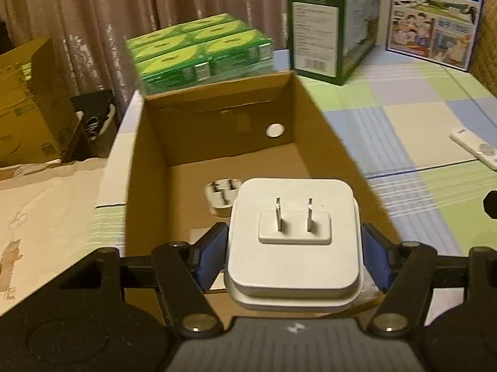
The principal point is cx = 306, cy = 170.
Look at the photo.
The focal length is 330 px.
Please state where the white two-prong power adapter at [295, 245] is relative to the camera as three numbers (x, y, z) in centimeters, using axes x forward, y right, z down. (12.8, 0.0, 3.9)
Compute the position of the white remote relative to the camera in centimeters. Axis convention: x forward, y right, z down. (51.8, 28.8, -2.5)
